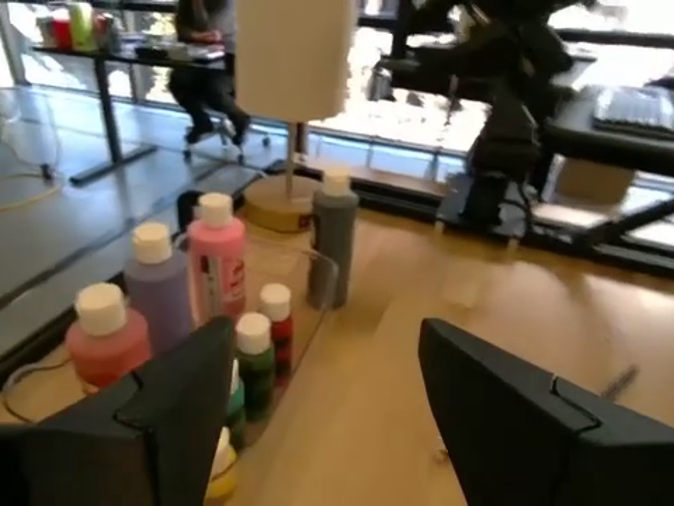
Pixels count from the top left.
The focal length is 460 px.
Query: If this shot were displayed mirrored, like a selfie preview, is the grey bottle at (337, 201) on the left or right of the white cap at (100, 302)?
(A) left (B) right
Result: A
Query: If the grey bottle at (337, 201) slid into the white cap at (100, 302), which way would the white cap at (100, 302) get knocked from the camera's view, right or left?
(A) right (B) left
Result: B
